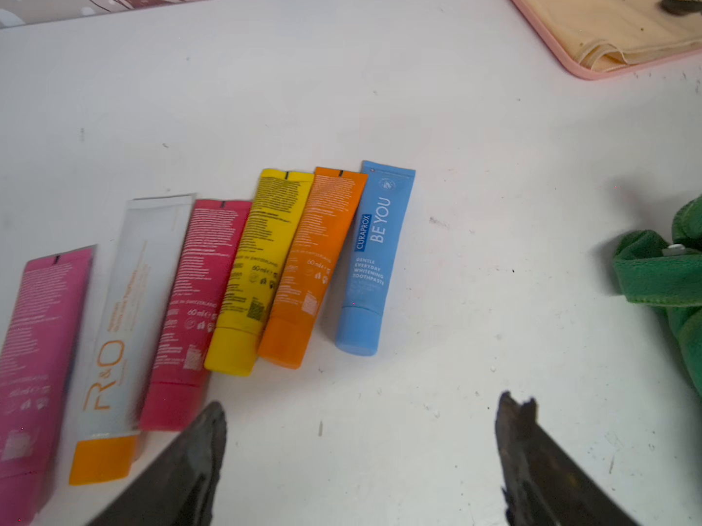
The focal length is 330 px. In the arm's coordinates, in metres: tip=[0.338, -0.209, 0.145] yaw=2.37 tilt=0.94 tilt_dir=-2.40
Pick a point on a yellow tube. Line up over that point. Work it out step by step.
Yellow tube: pixel (282, 193)
Spot straight below the gripper: (341, 409)
Gap right in the image ~ -0.050 m
Gap up in the image ~ 0.145 m
Image right, in the arm's axes = (cos(yaw), sin(yaw)) = (cos(2.37), sin(2.37)) = (-0.717, 0.697)
Image up, in the arm's axes = (-sin(yaw), cos(yaw)) = (-0.697, -0.717)
Move = gap right * image right + gap up * image up = -0.050 * (-0.717, 0.697) + 0.145 * (-0.697, -0.717) = (-0.065, -0.139) m
New position = tip + move = (0.338, -0.209) + (-0.065, -0.139) = (0.273, -0.348) m
Length of the move = sqrt((-0.065)**2 + (-0.139)**2) = 0.153 m
Already lined up (within 0.02 m)? 0.153 >= 0.02, so no
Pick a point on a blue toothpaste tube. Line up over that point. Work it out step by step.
Blue toothpaste tube: pixel (383, 205)
Spot straight below the gripper: (341, 409)
Gap right in the image ~ 0.030 m
Gap up in the image ~ 0.134 m
Image right, in the arm's axes = (cos(yaw), sin(yaw)) = (cos(2.37), sin(2.37)) = (-0.717, 0.697)
Image up, in the arm's axes = (-sin(yaw), cos(yaw)) = (-0.697, -0.717)
Move = gap right * image right + gap up * image up = 0.030 * (-0.717, 0.697) + 0.134 * (-0.697, -0.717) = (-0.115, -0.075) m
New position = tip + move = (0.338, -0.209) + (-0.115, -0.075) = (0.223, -0.284) m
Length of the move = sqrt((-0.115)**2 + (-0.075)**2) = 0.137 m
Already lined up (within 0.02 m)? 0.137 >= 0.02, so no
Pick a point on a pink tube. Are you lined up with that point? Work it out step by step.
Pink tube: pixel (18, 439)
Spot straight below the gripper: (341, 409)
Gap right in the image ~ -0.175 m
Gap up in the image ~ -0.014 m
Image right, in the arm's axes = (cos(yaw), sin(yaw)) = (cos(2.37), sin(2.37)) = (-0.717, 0.697)
Image up, in the arm's axes = (-sin(yaw), cos(yaw)) = (-0.697, -0.717)
Move = gap right * image right + gap up * image up = -0.175 * (-0.717, 0.697) + (-0.014) * (-0.697, -0.717) = (0.135, -0.112) m
New position = tip + move = (0.338, -0.209) + (0.135, -0.112) = (0.473, -0.321) m
Length of the move = sqrt(0.135**2 + (-0.112)**2) = 0.175 m
Lined up (within 0.02 m)? 0.175 >= 0.02, so no
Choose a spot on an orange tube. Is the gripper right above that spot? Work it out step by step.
Orange tube: pixel (337, 187)
Spot straight below the gripper: (341, 409)
Gap right in the image ~ -0.006 m
Gap up in the image ~ 0.150 m
Image right, in the arm's axes = (cos(yaw), sin(yaw)) = (cos(2.37), sin(2.37)) = (-0.717, 0.697)
Image up, in the arm's axes = (-sin(yaw), cos(yaw)) = (-0.697, -0.717)
Move = gap right * image right + gap up * image up = -0.006 * (-0.717, 0.697) + 0.150 * (-0.697, -0.717) = (-0.100, -0.112) m
New position = tip + move = (0.338, -0.209) + (-0.100, -0.112) = (0.238, -0.321) m
Length of the move = sqrt((-0.100)**2 + (-0.112)**2) = 0.150 m
Lined up (within 0.02 m)? 0.150 >= 0.02, so no
